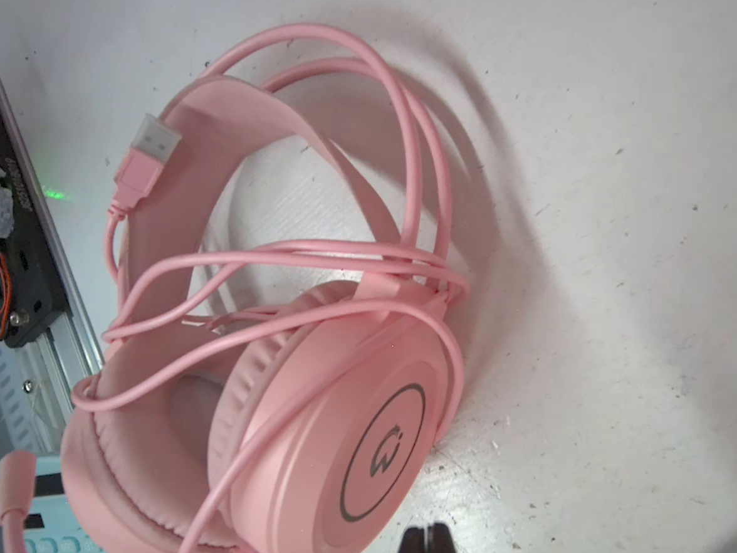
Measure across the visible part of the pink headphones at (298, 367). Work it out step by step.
Actual size ≈ 14.4 cm
Edge pixels: (119, 296), (447, 427)
Size in pixels = √((447 − 119)² + (427 − 296)²) = 353 px
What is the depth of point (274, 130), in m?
0.22
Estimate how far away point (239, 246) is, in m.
0.25
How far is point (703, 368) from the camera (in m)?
0.17
